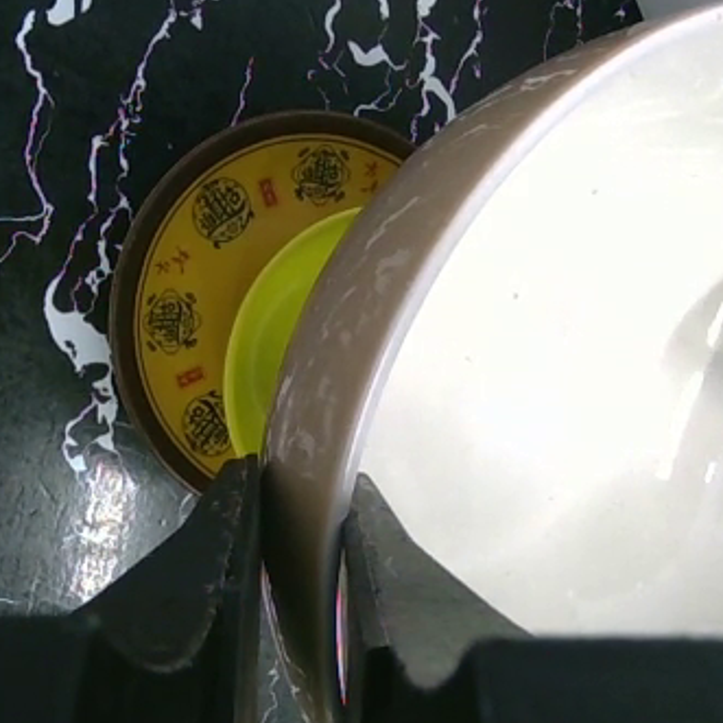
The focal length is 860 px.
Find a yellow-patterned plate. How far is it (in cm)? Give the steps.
Position in the image: (271, 175)
Opposite edges: (134, 422), (314, 112)
Apparent size = √((314 - 134)² + (422 - 112)²) = 358 px
Real size ≈ 12.6 cm
Distance from the camera = focal length × real size / apparent size = 860 × 12.6 / 358 = 30.3 cm
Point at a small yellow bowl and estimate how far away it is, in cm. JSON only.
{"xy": [271, 306], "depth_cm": 28.3}
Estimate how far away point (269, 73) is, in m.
0.31
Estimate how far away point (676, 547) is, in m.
0.23
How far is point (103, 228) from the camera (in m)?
0.29
